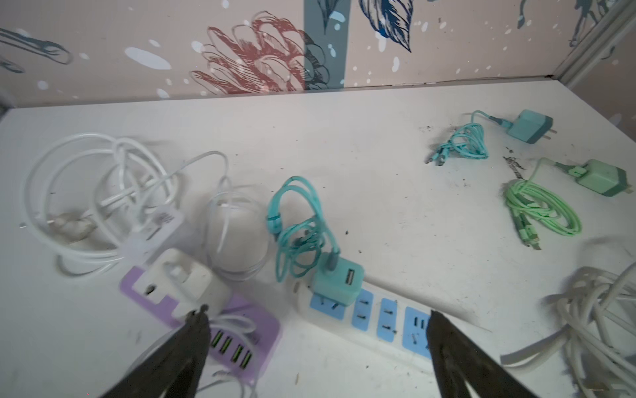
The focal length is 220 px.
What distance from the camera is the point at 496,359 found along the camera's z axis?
204 millimetres

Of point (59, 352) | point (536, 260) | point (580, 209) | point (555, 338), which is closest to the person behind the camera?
point (59, 352)

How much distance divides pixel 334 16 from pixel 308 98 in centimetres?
13.6

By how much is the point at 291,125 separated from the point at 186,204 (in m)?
0.20

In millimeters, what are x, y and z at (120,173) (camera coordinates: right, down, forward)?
(-250, -25, 284)

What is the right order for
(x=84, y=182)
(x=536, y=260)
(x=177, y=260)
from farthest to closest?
(x=84, y=182) > (x=536, y=260) > (x=177, y=260)

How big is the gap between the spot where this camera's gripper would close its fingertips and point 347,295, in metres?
0.09

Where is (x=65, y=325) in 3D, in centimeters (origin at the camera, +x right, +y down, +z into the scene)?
(-24.7, 12.1, 21.9)

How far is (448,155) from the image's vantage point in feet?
1.23

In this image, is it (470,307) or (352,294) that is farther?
(470,307)

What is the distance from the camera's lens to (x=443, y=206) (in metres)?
0.32

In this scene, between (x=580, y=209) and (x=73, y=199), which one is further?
(x=580, y=209)

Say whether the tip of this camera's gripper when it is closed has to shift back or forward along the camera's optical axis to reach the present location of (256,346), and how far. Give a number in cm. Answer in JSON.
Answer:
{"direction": "forward", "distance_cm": 9.8}

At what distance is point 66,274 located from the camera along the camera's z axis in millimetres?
242

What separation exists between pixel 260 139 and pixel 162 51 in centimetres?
23.4

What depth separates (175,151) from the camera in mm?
346

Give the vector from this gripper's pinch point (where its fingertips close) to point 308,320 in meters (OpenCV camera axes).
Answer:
(-0.008, 0.072, 0.136)

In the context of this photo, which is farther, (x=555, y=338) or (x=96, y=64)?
(x=96, y=64)

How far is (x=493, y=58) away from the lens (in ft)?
1.68

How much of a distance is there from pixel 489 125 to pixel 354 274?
0.42 meters

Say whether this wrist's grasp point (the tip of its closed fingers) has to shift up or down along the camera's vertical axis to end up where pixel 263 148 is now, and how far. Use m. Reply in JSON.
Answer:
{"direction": "up", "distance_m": 0.120}

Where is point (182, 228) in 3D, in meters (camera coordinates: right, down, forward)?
(-0.120, 0.029, 0.200)

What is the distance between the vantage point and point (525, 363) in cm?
22.3

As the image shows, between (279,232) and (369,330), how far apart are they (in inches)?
4.77

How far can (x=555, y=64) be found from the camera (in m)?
0.55

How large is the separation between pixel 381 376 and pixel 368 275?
0.291 ft

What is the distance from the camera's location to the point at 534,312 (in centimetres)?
25.1
